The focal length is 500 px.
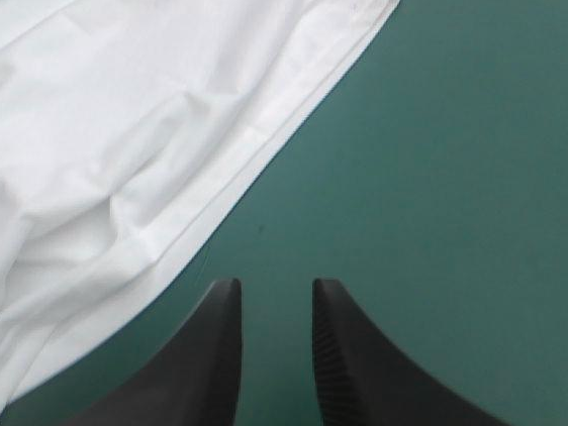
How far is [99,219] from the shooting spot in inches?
12.87

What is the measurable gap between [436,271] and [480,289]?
0.089 feet

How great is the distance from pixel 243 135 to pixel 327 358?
0.868 ft

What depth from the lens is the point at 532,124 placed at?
0.349 m

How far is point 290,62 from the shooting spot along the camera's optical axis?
0.368 metres

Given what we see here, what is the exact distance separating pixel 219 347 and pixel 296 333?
223 mm

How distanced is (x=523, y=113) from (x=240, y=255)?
219 mm

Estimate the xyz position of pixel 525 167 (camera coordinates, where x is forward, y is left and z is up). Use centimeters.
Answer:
(33.8, -16.0, 3.1)

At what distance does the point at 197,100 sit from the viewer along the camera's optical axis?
1.130ft

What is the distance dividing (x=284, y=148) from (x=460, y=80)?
0.138 m

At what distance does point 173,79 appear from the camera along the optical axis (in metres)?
0.366

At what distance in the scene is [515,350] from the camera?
29.9cm

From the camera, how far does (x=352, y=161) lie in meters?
0.344

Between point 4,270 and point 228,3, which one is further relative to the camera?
point 228,3

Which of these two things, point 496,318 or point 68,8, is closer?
point 496,318

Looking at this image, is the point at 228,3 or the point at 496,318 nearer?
the point at 496,318

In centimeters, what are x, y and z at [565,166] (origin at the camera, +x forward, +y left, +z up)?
(33.7, -18.5, 3.1)

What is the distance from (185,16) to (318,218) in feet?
0.652

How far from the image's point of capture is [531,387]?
29.2cm

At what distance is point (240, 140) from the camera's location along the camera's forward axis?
347 millimetres

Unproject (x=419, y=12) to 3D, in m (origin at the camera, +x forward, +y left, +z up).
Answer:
(0.387, -0.106, 0.156)
